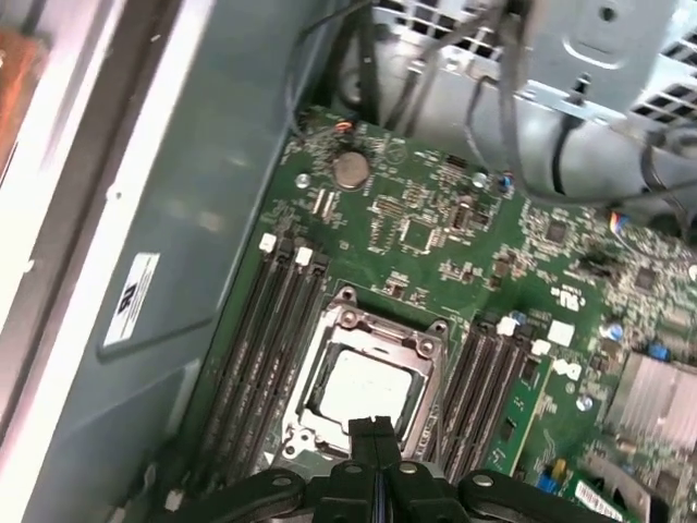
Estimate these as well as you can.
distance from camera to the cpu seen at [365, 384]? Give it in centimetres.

About 23.7 centimeters.

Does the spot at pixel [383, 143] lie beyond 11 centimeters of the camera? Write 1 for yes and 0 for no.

1

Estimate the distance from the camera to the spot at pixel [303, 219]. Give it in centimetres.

About 24.7 centimeters.

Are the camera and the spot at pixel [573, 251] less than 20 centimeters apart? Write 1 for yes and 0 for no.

0

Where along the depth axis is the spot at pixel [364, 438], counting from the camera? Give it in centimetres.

About 13.2 centimeters.

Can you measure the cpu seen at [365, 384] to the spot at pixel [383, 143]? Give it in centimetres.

About 13.6 centimeters.

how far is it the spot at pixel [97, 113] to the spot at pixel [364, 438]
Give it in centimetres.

About 11.2 centimeters.

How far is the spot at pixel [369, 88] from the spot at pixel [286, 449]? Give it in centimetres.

About 21.5 centimeters.

